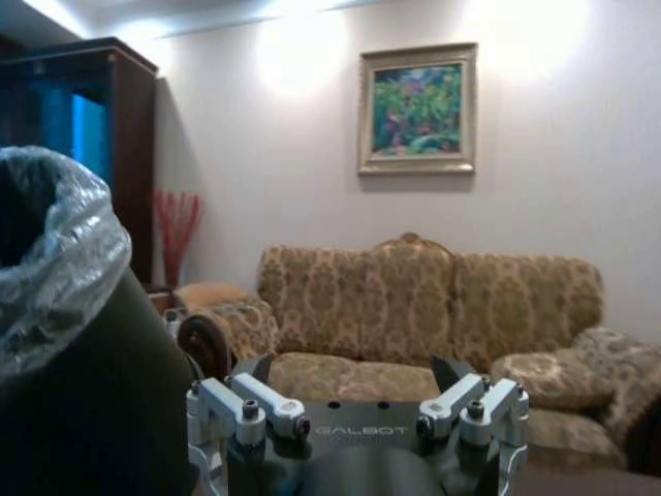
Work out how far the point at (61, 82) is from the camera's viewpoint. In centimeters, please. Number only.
267.0
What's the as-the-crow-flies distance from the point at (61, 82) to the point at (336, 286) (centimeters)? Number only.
254.2
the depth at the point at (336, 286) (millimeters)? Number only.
2208
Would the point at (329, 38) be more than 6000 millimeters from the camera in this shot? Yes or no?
No
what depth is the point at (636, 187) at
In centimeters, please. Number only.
207.3
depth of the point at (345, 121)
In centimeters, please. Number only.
253.6
